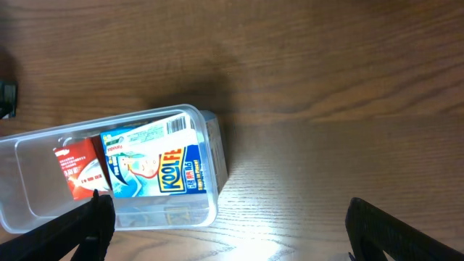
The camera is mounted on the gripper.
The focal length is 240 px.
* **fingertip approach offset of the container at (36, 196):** 20.9 cm
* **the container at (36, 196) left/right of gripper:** left
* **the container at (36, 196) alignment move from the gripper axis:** left: 29.9 cm / down: 17.2 cm
